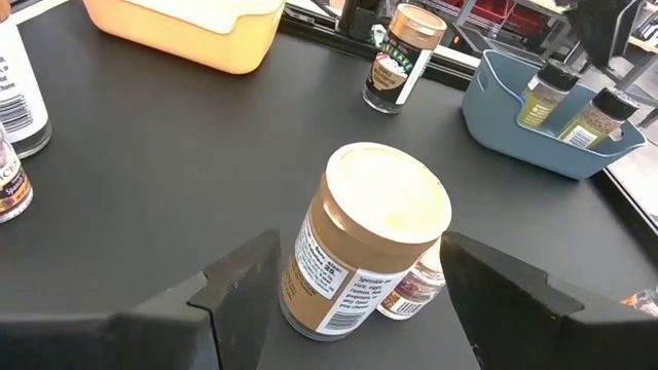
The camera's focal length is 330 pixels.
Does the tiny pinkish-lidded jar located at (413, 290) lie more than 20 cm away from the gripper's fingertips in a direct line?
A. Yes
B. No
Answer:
B.
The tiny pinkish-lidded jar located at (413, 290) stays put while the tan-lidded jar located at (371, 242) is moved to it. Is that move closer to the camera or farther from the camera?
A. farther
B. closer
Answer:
A.
